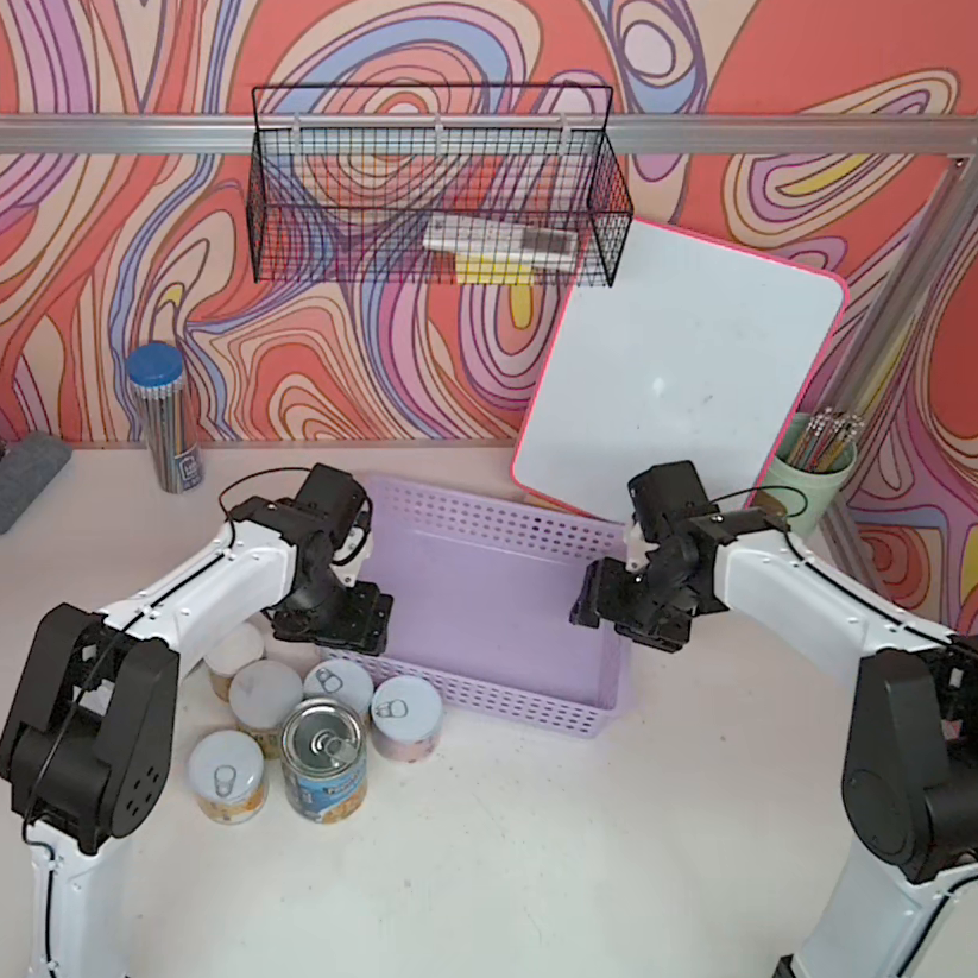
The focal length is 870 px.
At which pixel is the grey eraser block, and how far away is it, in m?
(11, 487), 1.150 m
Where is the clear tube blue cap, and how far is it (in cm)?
(155, 366), 116.7 cm
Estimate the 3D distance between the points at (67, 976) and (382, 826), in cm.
36.3
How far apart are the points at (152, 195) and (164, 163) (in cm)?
4.2
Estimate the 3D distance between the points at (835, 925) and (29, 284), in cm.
104.5
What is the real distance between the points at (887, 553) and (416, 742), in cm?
68.7
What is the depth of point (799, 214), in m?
1.00
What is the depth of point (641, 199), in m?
0.99
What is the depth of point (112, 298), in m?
1.09
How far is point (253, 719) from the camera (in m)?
0.88
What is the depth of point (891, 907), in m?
0.55
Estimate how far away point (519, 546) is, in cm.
108.6
